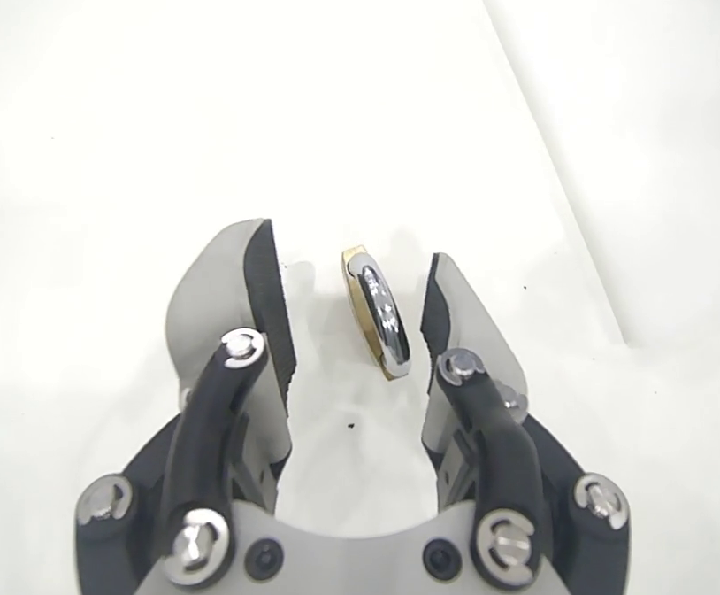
<question>Checking: how far is the white table @ (77, 65) from my camera right now, in centimetres?</question>
<answer>16.6</answer>
<question>Checking: how far is the spot at (557, 88) from my camera right now, in centimetres?</question>
<answer>17.1</answer>
<question>Checking: how far is the spot at (208, 75) from my camera right now, in centimetres?</question>
<answer>16.8</answer>
<question>Checking: how far is the spot at (248, 61) from my camera right now, in centimetres?</question>
<answer>16.8</answer>
<question>Checking: how far is the spot at (582, 465) from my camera right now, in centimetres?</question>
<answer>17.4</answer>
